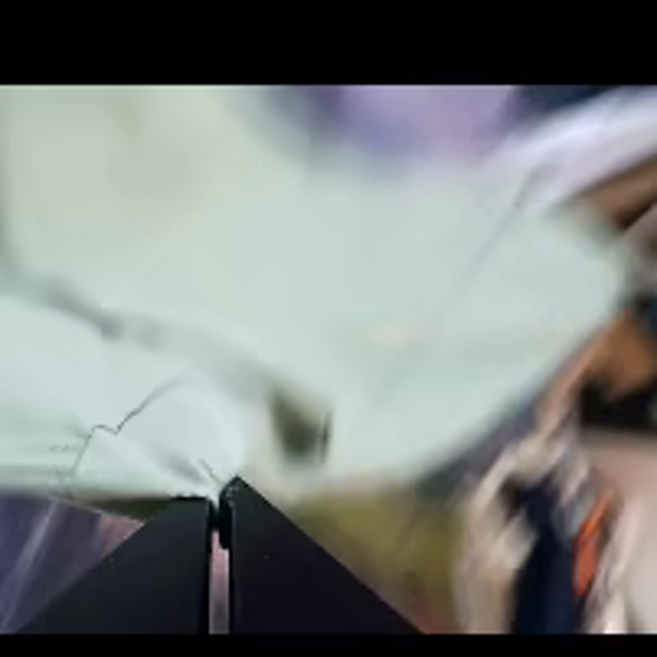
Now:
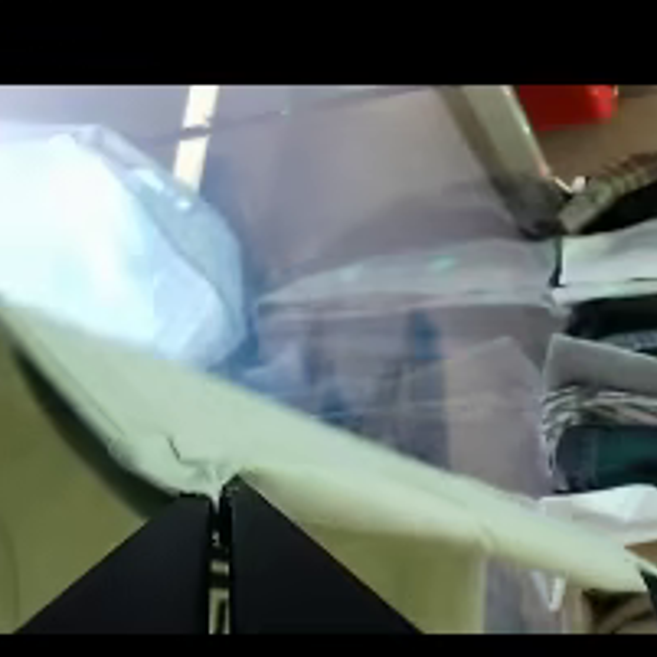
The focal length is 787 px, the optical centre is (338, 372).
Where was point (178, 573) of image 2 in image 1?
on the gripper
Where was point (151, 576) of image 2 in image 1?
on the gripper
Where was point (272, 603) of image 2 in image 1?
on the gripper
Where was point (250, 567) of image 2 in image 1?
on the gripper
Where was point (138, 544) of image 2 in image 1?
on the gripper
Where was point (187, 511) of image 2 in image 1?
on the gripper
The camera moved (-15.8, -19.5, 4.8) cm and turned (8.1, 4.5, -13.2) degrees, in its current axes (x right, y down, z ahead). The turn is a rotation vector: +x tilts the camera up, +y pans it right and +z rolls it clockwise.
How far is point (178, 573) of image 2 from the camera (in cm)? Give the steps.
In image 1: it moves with the camera, so can't triangulate
Depth ~ 11.6 cm
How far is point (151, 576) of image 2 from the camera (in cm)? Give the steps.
In image 1: it moves with the camera, so can't triangulate
Depth ~ 11.3 cm
